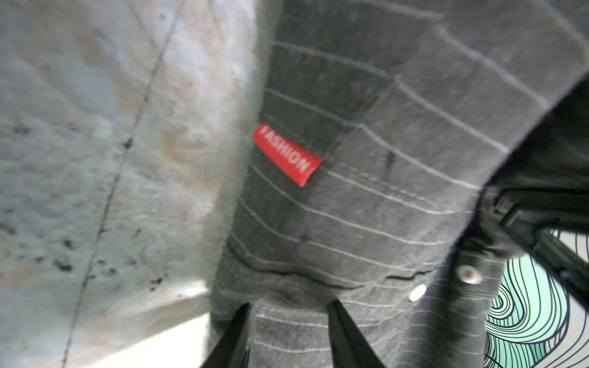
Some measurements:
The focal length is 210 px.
How much extra depth does pixel (156, 247) have over pixel (449, 67)?
A: 85 mm
B: 54 mm
C: 35 mm
D: 22 mm
D
Estimate the camera's range to the red label near (286, 155).
A: 64 mm
B: 24 mm
C: 39 mm
A
Depth estimate for pixel (157, 59), please.
A: 53 mm
B: 28 mm
A
How far are pixel (62, 112) and the red label near (286, 155) from each other?
A: 55 mm
B: 193 mm
C: 83 mm
D: 127 mm
A
Let me know whether pixel (90, 340) is farther from the camera than 37 mm.
A: Yes
B: No
A
